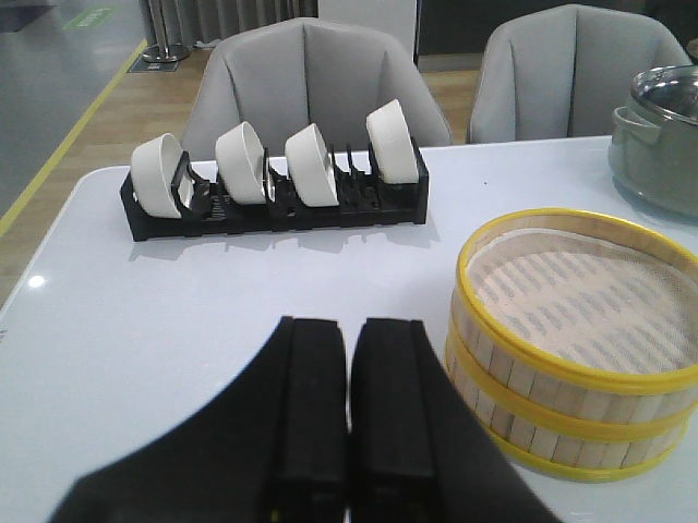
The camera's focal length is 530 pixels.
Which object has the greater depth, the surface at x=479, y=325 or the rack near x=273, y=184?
rack near x=273, y=184
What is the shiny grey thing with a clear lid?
It is a cooking pot with a glass lid.
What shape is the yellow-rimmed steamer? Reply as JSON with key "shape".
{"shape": "round"}
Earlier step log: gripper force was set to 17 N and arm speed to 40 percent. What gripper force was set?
17 N
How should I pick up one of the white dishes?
Grip it gently by the rim and lift it straight up out of its slot so it doesn't knock the others.
